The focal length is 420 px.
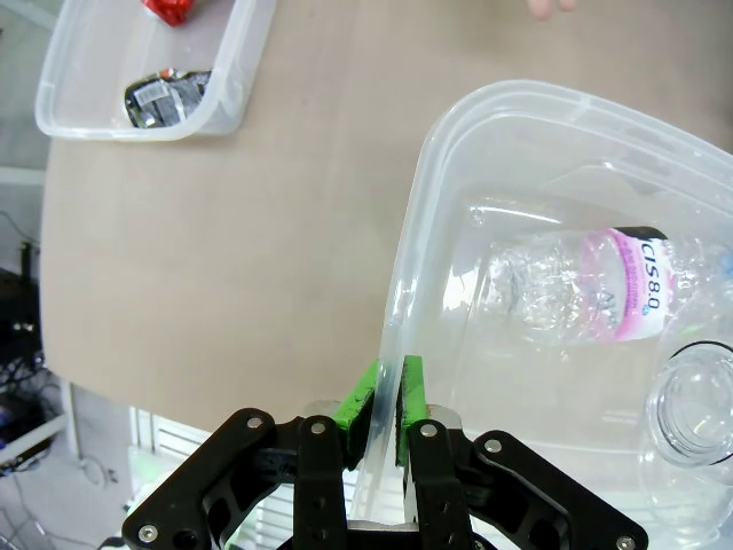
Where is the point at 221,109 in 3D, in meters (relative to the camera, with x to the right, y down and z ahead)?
(-0.124, -0.146, 0.319)

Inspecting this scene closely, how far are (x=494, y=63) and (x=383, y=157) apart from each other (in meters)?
0.13

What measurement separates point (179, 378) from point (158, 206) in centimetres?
17.7

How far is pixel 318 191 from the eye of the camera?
35.2 cm

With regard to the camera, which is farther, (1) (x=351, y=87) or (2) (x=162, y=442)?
(2) (x=162, y=442)

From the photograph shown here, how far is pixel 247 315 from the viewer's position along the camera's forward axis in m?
0.38

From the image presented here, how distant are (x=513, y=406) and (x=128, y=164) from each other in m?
0.43

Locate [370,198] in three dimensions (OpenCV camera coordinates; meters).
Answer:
(0.003, -0.070, 0.348)

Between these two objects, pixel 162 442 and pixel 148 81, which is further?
pixel 162 442

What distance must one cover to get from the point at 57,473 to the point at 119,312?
2014 millimetres

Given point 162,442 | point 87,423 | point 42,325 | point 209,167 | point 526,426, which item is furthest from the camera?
point 87,423

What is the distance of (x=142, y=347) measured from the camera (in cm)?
39.7

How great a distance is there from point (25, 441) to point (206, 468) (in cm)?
189.6

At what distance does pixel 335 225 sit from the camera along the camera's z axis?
35.5 cm

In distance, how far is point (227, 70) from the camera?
0.834ft

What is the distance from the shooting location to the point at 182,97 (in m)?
0.32

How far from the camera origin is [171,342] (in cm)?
39.1

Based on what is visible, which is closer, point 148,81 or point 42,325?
point 148,81

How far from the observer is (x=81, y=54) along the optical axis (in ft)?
1.17

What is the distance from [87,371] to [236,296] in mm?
240

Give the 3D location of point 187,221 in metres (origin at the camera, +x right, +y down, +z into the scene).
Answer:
(-0.172, -0.057, 0.372)

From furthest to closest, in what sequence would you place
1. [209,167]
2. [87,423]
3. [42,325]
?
[87,423], [42,325], [209,167]

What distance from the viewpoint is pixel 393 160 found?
0.34 m
